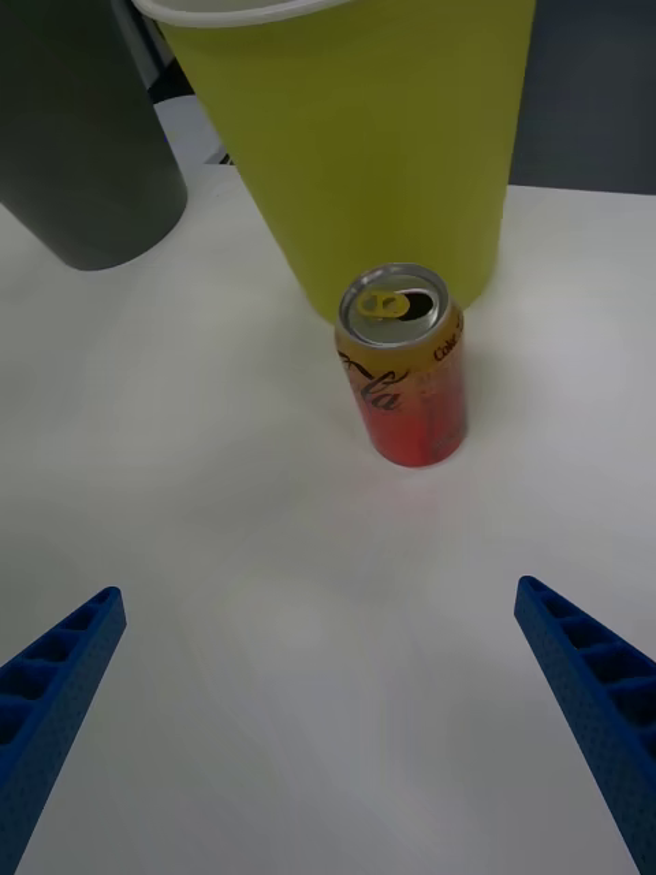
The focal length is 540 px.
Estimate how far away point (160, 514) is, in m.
0.365
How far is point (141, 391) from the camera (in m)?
0.435
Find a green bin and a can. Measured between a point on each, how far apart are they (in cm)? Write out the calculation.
Green bin: at (368, 138), depth: about 25.7 cm
Can: at (403, 368), depth: about 24.8 cm
Difference across the image: about 11.3 cm
Depth difference = 25.7 - 24.8 = 0.9 cm
Distance = sqrt(difference across the image^2 + depth difference^2) = sqrt(11.3^2 + 0.9^2) = 11.3 cm
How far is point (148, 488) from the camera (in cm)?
37.9
